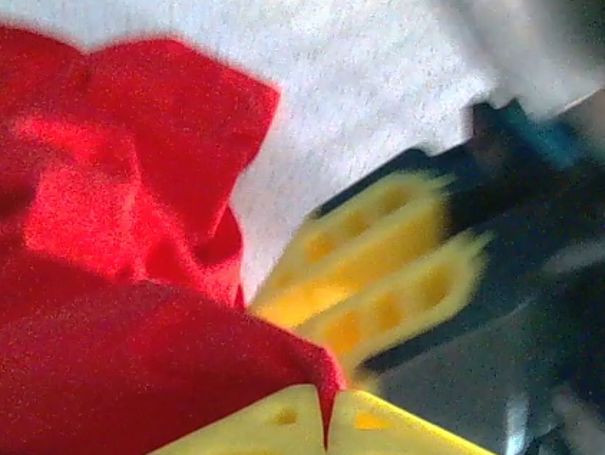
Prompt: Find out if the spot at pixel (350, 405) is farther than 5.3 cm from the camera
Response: yes

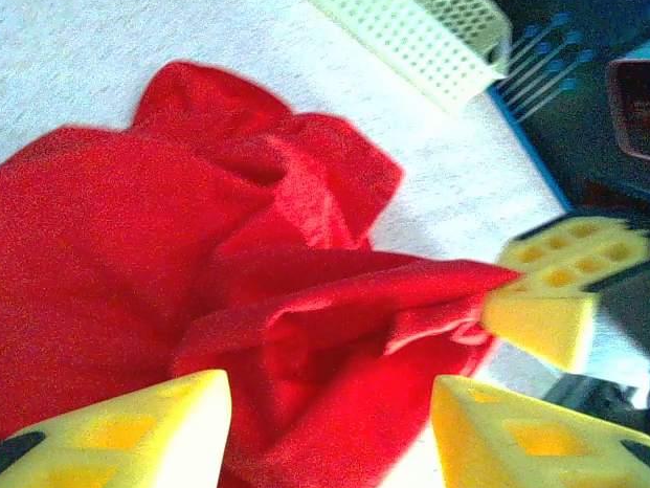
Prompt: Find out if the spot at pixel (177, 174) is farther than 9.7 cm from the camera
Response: yes

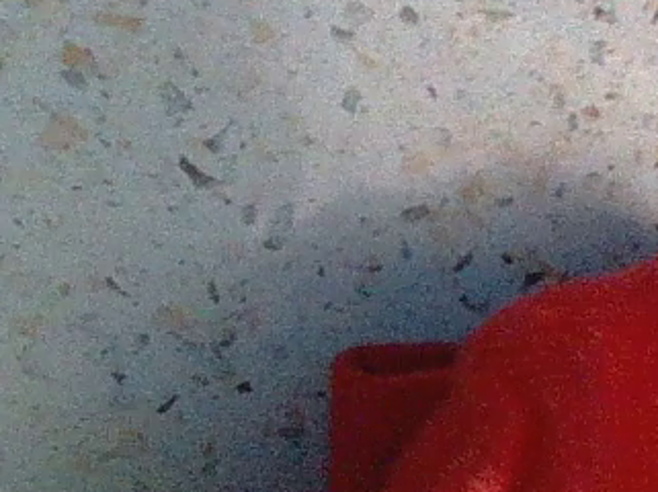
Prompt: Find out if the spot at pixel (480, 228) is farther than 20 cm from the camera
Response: no

